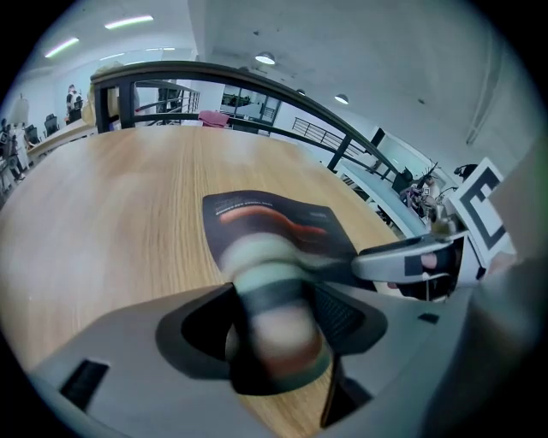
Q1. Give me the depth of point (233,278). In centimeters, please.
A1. 10.0 centimeters.

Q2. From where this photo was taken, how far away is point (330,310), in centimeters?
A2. 6.4 centimeters.

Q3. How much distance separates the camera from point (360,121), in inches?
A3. 148.6 inches.

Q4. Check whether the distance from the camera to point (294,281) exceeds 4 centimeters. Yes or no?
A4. Yes.

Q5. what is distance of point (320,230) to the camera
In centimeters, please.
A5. 19.0 centimeters.

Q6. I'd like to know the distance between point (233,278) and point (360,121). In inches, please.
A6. 249.2 inches.

